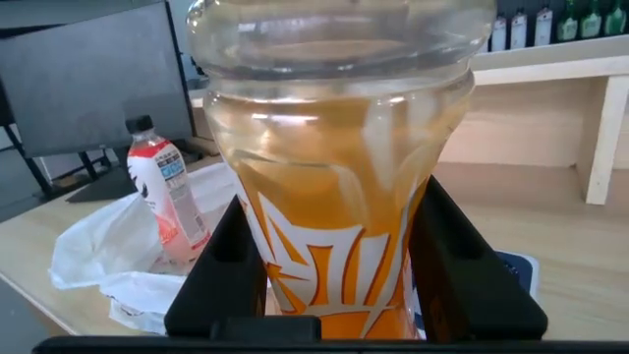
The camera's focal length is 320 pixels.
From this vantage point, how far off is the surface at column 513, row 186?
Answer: I'd say 502 millimetres.
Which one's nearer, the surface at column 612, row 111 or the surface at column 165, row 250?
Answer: The surface at column 612, row 111 is closest.
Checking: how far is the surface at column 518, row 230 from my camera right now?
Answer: It's roughly 405 millimetres from the lens.
